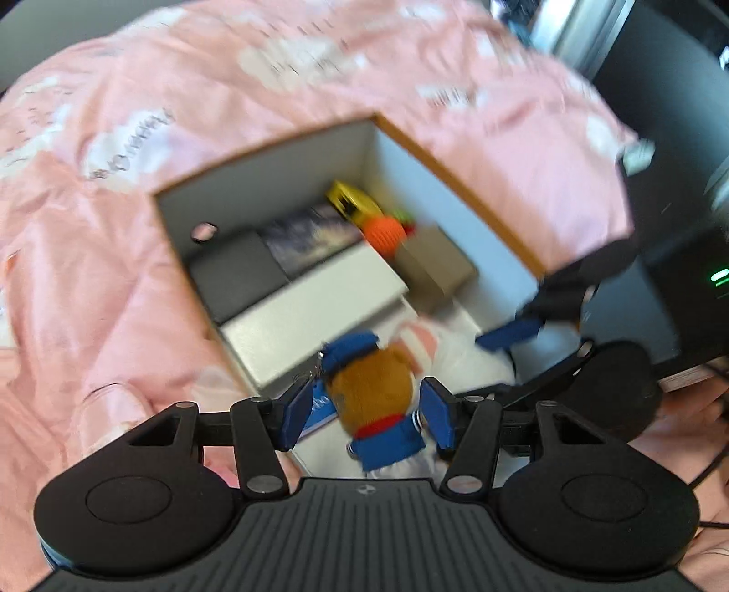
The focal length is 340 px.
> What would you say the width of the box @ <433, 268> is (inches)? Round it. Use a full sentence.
The estimated width of the box @ <433, 268> is 2 in.
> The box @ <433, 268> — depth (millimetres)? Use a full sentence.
The box @ <433, 268> appears at a camera distance of 253 mm.
